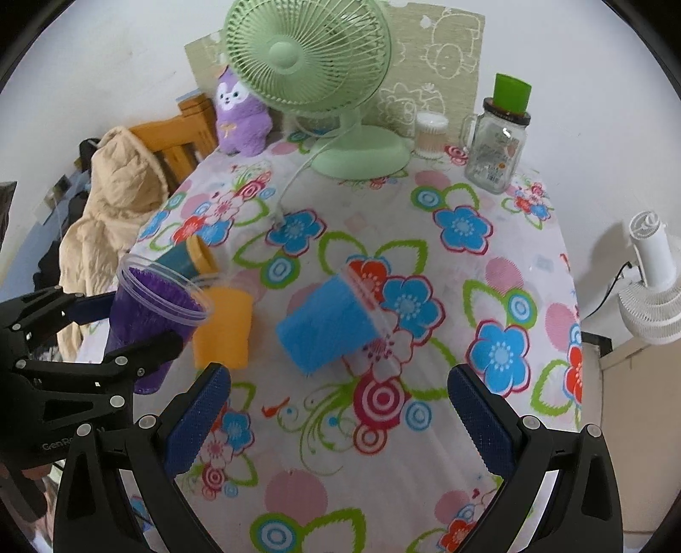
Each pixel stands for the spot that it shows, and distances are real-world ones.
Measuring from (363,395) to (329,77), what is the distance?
327mm

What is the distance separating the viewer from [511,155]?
0.895 feet

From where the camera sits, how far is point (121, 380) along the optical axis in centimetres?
8.5

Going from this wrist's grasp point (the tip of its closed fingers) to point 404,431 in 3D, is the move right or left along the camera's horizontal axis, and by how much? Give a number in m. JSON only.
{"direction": "right", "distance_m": 0.057}

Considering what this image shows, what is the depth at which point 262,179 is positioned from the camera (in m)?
0.409

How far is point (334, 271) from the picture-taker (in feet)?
0.966

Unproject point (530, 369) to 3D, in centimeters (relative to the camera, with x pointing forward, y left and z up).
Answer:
(21.0, -20.0, -8.3)

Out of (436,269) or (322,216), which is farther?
(322,216)

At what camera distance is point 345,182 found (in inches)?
14.88

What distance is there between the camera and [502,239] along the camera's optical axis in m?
0.295

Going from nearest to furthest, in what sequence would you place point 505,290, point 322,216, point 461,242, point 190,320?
point 190,320, point 505,290, point 461,242, point 322,216

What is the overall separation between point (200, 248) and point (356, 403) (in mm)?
249

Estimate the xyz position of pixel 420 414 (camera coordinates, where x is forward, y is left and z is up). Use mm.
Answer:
(208, -73, -111)

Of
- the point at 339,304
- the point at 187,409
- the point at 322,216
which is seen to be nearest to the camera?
the point at 187,409

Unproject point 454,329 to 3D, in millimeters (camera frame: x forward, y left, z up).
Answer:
(245, -117, -39)

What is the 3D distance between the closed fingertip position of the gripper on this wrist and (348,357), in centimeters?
11.8

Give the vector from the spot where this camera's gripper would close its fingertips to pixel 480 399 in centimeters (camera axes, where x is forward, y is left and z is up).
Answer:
(-4.9, -5.1, -0.3)

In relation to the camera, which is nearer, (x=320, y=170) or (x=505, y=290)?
(x=505, y=290)

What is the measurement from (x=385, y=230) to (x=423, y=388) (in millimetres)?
193

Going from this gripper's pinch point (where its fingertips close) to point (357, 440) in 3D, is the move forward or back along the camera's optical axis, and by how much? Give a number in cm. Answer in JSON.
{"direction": "forward", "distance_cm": 7.5}

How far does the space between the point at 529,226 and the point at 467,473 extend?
33.3 cm

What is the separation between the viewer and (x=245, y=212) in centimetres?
37.0

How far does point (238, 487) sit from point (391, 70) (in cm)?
62.2

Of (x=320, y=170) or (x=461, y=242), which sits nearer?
(x=461, y=242)

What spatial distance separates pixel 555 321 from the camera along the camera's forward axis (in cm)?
23.0

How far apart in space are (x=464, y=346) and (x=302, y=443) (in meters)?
0.180

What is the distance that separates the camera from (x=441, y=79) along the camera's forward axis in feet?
1.046
